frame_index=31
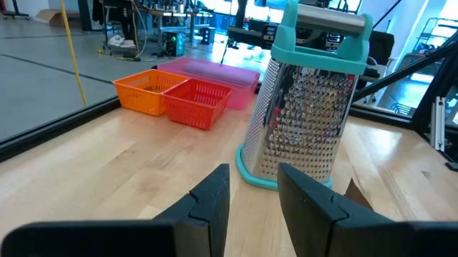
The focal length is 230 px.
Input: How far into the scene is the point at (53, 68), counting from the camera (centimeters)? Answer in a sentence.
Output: The camera sees the point at (53, 68) at a depth of 300.8 cm.
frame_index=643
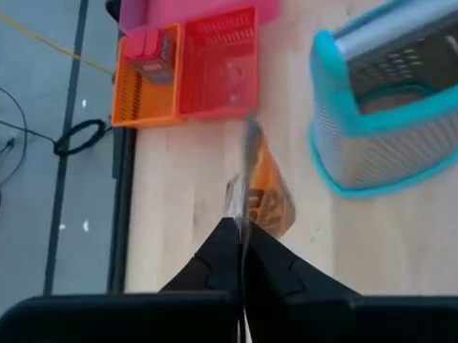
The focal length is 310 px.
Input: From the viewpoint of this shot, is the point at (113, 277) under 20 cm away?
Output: No
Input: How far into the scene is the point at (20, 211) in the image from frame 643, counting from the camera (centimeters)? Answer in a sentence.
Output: Looking through the camera, the point at (20, 211) in the image from frame 643 is about 174.1 cm away.
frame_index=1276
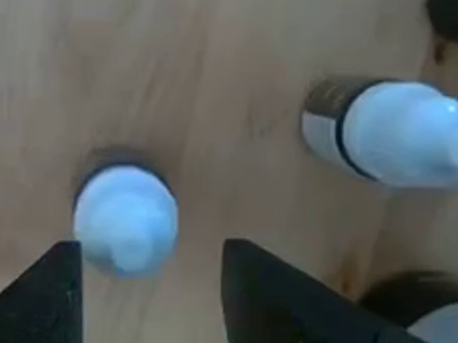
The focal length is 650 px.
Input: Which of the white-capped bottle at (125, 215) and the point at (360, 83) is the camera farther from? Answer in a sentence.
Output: Of the white-capped bottle at (125, 215) and the point at (360, 83), the more remote from the camera is the point at (360, 83).
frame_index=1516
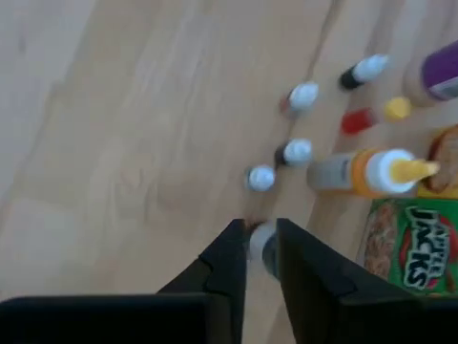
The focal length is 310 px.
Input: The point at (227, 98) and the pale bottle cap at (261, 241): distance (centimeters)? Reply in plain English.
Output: Straight-line distance, the point at (227, 98) to the pale bottle cap at (261, 241): 12.2 cm.
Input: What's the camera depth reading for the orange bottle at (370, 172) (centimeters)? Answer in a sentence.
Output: In camera coordinates, the orange bottle at (370, 172) has a depth of 19.4 cm.
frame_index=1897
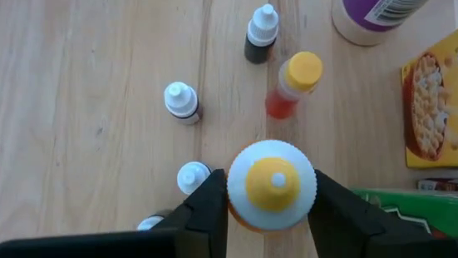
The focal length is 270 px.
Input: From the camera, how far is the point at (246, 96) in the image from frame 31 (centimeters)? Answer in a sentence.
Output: The camera is separated from the point at (246, 96) in the image from frame 31 by 58.3 cm.
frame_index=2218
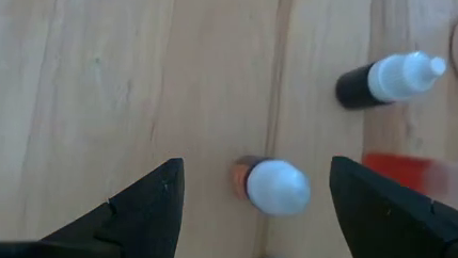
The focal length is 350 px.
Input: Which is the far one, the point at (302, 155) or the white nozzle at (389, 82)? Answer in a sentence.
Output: Between the point at (302, 155) and the white nozzle at (389, 82), the more distant from the lens is the point at (302, 155).
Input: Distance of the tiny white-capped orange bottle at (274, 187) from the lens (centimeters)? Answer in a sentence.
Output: The depth at the tiny white-capped orange bottle at (274, 187) is 11.0 cm.
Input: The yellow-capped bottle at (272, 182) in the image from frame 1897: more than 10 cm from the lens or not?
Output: No
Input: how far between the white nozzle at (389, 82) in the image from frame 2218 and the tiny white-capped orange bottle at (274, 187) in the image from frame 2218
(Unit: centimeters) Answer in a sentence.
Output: The 3D distance between the white nozzle at (389, 82) in the image from frame 2218 and the tiny white-capped orange bottle at (274, 187) in the image from frame 2218 comes to 6.0 cm.
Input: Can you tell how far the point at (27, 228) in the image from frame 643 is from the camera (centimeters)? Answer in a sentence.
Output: The depth of the point at (27, 228) in the image from frame 643 is 169.6 cm.
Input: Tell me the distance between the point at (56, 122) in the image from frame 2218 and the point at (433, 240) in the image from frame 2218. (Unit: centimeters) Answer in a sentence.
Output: The distance separating the point at (56, 122) in the image from frame 2218 and the point at (433, 240) in the image from frame 2218 is roughly 12.6 cm.
